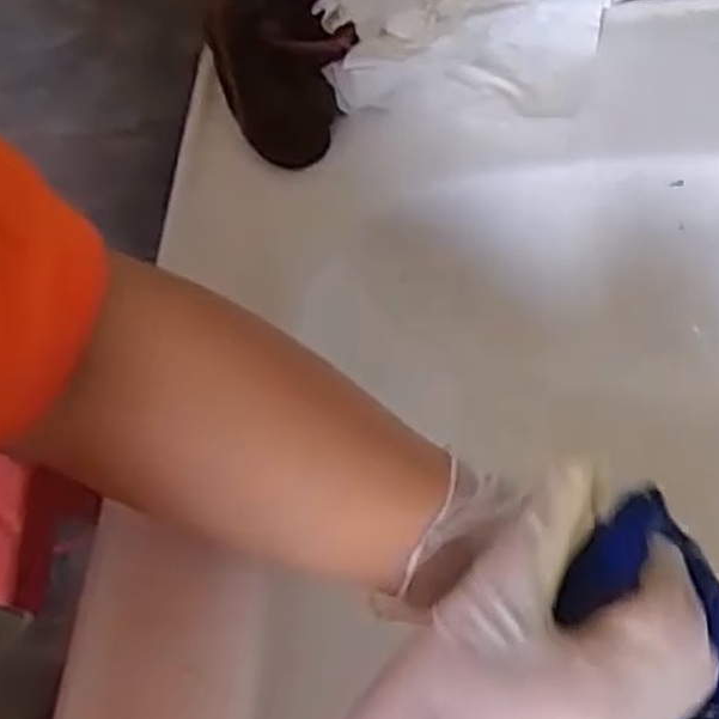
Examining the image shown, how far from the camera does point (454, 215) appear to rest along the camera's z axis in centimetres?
47.7

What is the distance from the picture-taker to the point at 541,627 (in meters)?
0.279

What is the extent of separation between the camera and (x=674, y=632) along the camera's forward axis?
0.896 ft

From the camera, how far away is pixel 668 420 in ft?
1.627

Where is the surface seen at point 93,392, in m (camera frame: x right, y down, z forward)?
(-0.079, 0.008, 0.311)

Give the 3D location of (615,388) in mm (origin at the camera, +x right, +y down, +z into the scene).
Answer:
(144, 16, 502)

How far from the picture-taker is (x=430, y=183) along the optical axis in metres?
0.469

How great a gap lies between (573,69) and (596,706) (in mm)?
339

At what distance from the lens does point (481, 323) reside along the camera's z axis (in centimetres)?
50.6

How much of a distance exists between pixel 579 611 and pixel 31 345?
177 mm

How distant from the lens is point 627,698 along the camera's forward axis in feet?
0.878

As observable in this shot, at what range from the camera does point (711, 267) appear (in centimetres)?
46.7

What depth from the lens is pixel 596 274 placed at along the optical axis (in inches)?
19.06

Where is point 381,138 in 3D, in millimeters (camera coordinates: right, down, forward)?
(13, -117, 479)
